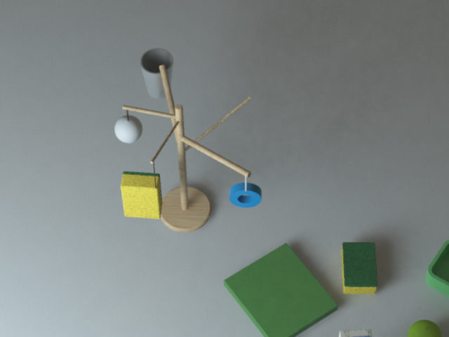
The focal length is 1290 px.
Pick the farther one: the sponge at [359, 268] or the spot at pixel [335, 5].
Probably the spot at pixel [335, 5].

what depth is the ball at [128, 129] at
Roughly 2.58 m.

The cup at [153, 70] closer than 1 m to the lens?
no

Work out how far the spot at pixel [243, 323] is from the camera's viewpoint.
Approximately 2.69 m.

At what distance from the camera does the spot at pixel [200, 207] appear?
About 2.84 m from the camera.

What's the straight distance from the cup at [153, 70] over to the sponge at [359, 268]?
Roughly 0.61 m.

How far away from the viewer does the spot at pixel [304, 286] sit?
2.72 m from the camera.

